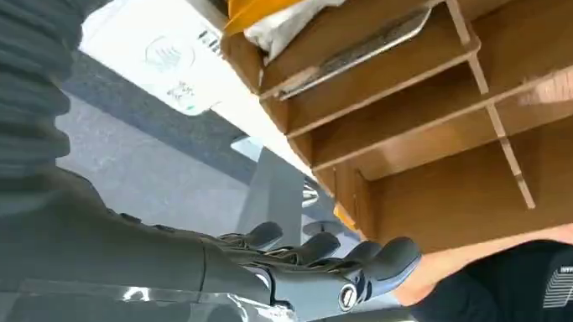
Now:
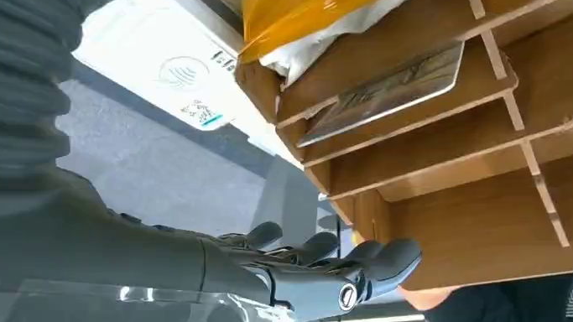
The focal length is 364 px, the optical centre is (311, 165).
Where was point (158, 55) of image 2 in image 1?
[145, 35]
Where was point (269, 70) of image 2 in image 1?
[253, 45]
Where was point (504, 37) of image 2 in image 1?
[470, 13]
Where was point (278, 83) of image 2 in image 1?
[262, 57]
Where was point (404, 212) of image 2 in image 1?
[383, 189]
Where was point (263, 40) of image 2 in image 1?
[247, 13]
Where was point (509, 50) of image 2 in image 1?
[475, 25]
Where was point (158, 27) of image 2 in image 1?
[146, 5]
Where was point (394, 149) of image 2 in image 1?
[372, 120]
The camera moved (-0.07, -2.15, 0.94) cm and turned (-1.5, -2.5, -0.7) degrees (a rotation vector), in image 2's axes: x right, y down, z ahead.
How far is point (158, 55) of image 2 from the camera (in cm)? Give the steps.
In image 1: (145, 35)
Lens distortion: small
With the camera's turn undone = (145, 35) rotated by (1.5, 2.5, 0.7) degrees = (164, 25)
Disparity in y = 25 − 55 = -30 px
Pixels from centre = 25 − 165 = -140 px
Depth = (focal length × move down − pixels from centre × move ahead) ÷ disparity = (364 × (-2.15) − (-140) × 0.94) ÷ (-30) = (-782.6 − (-131.6)) ÷ (-30) = -651 ÷ (-30) = 21.7 cm
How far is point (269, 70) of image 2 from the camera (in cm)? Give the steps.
In image 1: (253, 45)
Lens distortion: small
With the camera's turn undone = (253, 45) rotated by (1.5, 2.5, 0.7) degrees = (270, 34)
Disparity in y = 34 − 70 = -36 px
Pixels from centre = 34 − 165 = -131 px
Depth = (focal length × move down − pixels from centre × move ahead) ÷ disparity = (364 × (-2.15) − (-131) × 0.94) ÷ (-36) = (-782.6 − (-123.14)) ÷ (-36) = -659.46 ÷ (-36) = 18.3 cm
